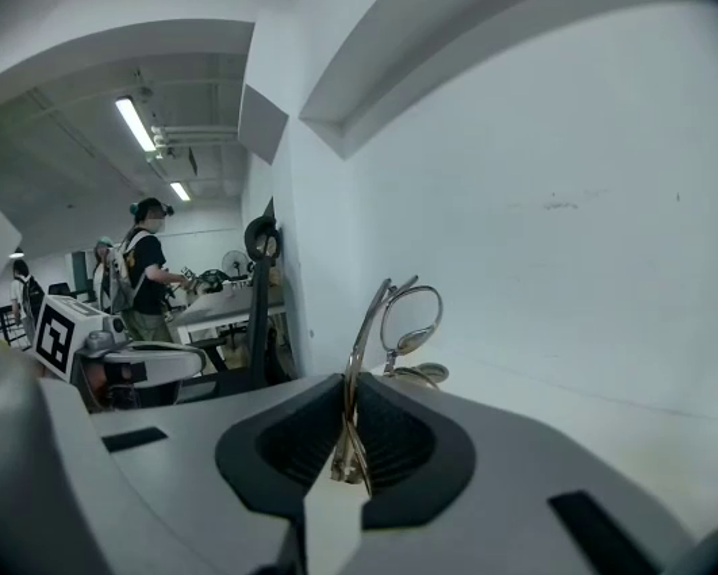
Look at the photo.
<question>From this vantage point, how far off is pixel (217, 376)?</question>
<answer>82.7 cm</answer>
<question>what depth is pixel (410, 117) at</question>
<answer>37.9 cm</answer>
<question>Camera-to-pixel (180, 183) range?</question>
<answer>309.8 cm</answer>
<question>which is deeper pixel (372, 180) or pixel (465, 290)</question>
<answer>pixel (372, 180)</answer>
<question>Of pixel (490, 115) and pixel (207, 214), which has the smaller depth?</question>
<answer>pixel (490, 115)</answer>
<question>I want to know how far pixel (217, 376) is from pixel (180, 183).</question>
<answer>460.8 cm</answer>
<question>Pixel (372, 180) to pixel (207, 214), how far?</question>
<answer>551.0 cm</answer>
